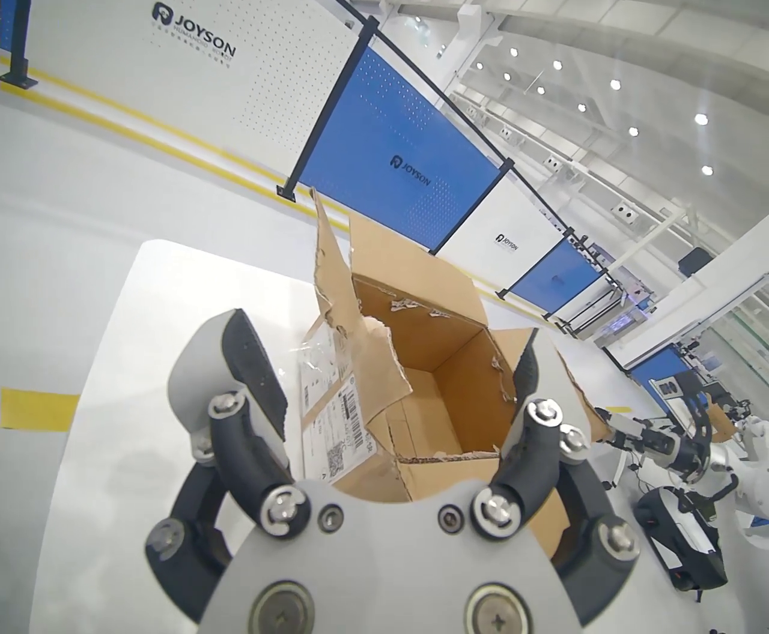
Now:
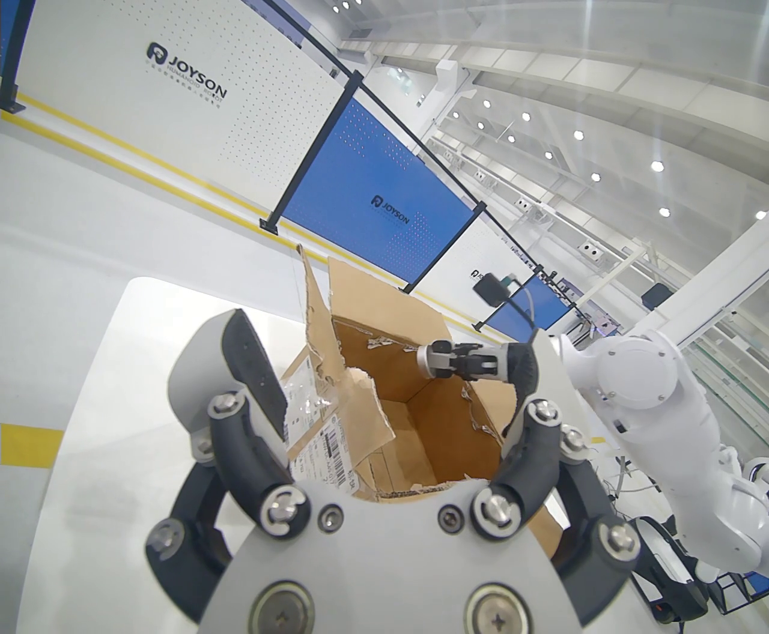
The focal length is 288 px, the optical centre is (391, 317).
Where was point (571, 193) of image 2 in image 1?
[605, 150]
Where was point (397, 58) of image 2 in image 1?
[415, 6]
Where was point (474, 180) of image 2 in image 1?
[499, 137]
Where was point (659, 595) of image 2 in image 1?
[679, 563]
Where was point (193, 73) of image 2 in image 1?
[200, 32]
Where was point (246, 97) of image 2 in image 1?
[256, 54]
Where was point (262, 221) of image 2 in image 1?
[279, 188]
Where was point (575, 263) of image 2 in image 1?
[607, 226]
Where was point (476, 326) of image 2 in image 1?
[499, 294]
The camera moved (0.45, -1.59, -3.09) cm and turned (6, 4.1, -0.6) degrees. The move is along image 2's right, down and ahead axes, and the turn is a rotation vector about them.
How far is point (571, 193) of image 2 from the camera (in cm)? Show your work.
In image 1: (605, 150)
Lens distortion: too large to triangulate
Depth by eye ~ 746.6 cm
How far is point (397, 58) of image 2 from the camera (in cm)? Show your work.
In image 1: (415, 6)
Lens distortion: too large to triangulate
Depth by eye ~ 807.0 cm
